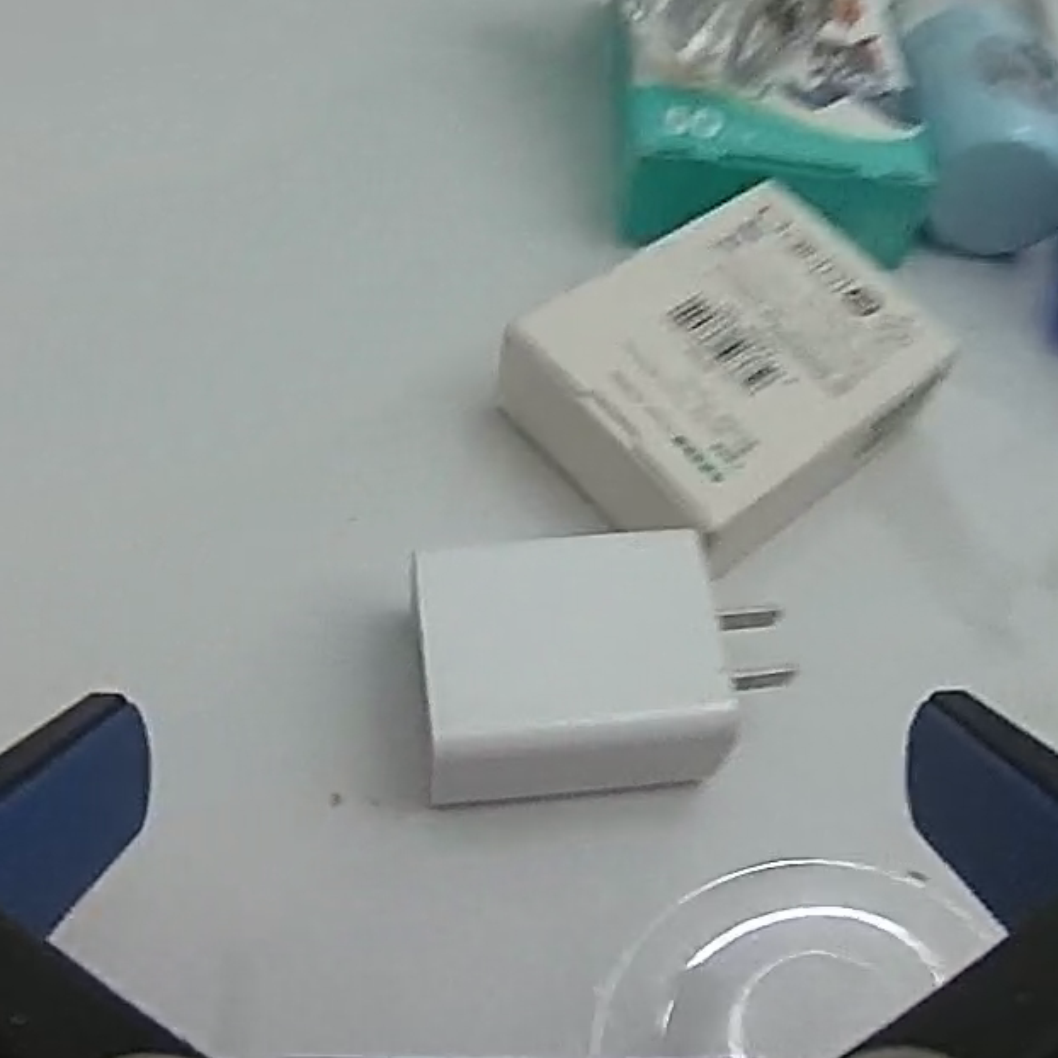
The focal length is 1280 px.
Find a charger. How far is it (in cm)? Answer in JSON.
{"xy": [580, 667], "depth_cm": 20.2}
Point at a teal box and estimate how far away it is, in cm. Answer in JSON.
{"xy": [836, 130], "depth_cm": 28.3}
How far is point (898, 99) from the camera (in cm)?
29.3
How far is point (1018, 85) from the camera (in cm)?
28.4
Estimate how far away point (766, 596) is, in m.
0.243
